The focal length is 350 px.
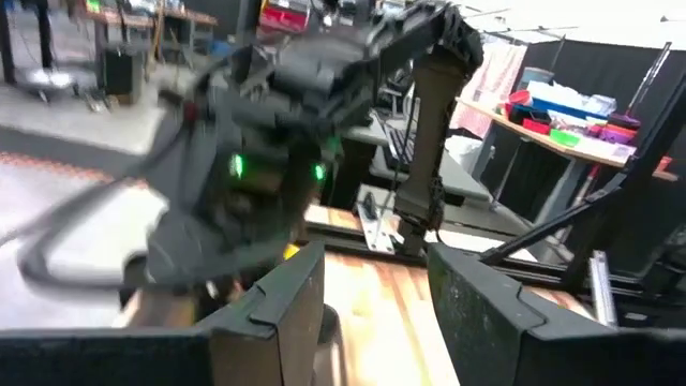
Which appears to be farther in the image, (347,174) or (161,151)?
(347,174)

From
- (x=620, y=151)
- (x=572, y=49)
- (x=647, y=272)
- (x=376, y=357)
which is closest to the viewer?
(x=376, y=357)

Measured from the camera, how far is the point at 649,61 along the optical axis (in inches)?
96.07

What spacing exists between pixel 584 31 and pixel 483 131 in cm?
119.6

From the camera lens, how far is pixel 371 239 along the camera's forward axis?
668mm

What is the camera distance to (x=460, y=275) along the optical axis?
3.23 inches

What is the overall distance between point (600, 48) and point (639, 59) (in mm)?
362

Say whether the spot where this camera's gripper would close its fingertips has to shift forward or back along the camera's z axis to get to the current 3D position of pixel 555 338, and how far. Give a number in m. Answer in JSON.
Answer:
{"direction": "back", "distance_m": 0.056}

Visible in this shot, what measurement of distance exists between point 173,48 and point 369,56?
5.226m

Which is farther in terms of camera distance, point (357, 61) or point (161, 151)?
point (357, 61)

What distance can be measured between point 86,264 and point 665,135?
203.6 centimetres

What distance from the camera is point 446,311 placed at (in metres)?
0.090

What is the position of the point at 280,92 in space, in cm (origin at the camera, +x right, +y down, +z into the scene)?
(-4.8, -7.5, 25.3)

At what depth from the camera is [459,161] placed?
3.406m

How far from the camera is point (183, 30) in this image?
4540 millimetres

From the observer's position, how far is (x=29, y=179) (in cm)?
208.3

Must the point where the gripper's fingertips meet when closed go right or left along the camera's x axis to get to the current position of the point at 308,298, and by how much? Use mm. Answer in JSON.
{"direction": "left", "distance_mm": 18}

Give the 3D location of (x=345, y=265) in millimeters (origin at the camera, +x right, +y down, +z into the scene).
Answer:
(-1, 120, 605)

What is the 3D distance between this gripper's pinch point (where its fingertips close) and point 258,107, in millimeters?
149

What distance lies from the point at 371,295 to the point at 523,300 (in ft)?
1.639

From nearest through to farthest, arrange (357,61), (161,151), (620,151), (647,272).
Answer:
(161,151)
(357,61)
(647,272)
(620,151)

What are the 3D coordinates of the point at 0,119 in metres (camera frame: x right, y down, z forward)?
(-2.705, -0.600, 2.695)

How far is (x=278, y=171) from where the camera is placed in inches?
9.25

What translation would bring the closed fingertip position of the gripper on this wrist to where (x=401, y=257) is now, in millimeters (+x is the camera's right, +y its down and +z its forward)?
(94, 96, 542)

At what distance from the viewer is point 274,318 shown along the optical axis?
0.197ft

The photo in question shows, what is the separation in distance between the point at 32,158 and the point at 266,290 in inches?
120.18

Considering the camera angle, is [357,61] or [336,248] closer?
[357,61]
